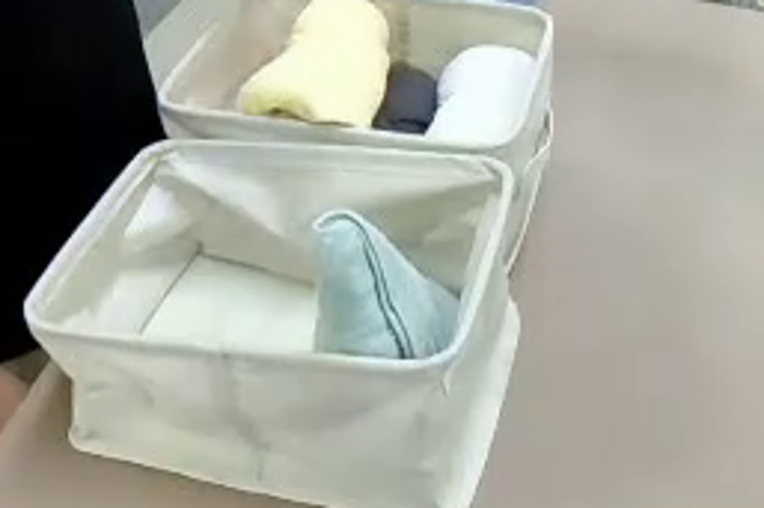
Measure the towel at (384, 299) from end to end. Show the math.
True size ≈ 6.8 cm
Edge pixels: (384, 236), (384, 357)
Apparent size = 357 − 236 = 121 px
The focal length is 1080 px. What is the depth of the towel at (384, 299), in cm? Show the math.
Depth = focal length × true size / apparent size = 1080 × 6.8 / 121 = 60.7 cm
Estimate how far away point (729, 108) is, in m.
1.005
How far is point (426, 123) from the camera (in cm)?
85.4
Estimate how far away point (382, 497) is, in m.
0.665
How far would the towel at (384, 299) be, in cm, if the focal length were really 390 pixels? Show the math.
Depth = focal length × true size / apparent size = 390 × 6.8 / 121 = 21.9 cm
